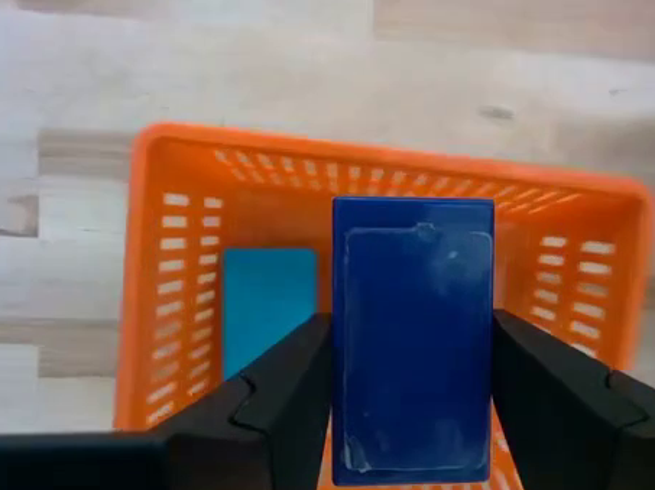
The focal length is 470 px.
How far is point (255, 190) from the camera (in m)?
0.19
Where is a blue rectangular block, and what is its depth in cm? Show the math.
Position in the image: (411, 243)
Edges: (413, 198), (413, 483)
Size in the image = 483 - 198 = 285 px
Actual size ≈ 6.0 cm
Distance from the camera = focal length × actual size / size in the image = 470 × 6.0 / 285 = 9.9 cm
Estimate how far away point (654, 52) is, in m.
0.19
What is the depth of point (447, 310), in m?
0.10
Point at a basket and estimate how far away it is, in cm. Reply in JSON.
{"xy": [234, 188], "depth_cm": 18.4}
